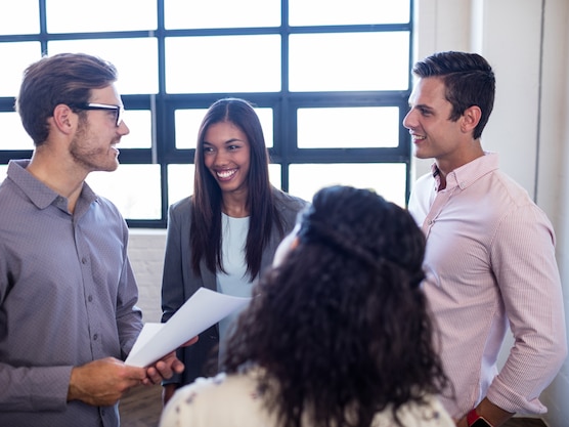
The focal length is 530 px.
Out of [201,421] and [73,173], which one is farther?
[73,173]

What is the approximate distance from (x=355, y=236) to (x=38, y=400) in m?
0.83

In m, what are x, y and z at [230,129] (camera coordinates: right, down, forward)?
(-0.18, -0.28, 1.75)

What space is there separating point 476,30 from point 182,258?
76.5 inches

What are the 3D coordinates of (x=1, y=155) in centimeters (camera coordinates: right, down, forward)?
(-189, -39, 347)

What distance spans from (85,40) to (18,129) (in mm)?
753

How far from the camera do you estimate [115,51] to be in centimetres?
336

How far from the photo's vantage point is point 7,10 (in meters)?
3.42

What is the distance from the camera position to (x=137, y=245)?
3286mm

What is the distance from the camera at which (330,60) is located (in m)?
3.25

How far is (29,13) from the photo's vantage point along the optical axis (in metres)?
3.40

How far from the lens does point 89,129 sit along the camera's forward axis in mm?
1330

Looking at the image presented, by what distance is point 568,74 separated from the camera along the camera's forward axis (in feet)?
8.18

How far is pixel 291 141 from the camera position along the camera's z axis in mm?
3344

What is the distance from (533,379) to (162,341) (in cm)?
89

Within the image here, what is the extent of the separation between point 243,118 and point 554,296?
3.46 ft

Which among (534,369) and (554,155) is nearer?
(534,369)

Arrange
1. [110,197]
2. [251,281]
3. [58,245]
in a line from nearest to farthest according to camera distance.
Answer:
[58,245] < [251,281] < [110,197]

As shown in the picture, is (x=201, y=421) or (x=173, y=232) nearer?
(x=201, y=421)

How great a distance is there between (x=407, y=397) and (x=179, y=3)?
10.2 feet

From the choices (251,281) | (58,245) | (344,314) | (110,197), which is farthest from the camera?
(110,197)

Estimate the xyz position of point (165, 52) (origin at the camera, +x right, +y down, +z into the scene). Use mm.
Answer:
(-756, -1019, 3333)

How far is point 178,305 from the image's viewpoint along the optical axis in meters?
1.77
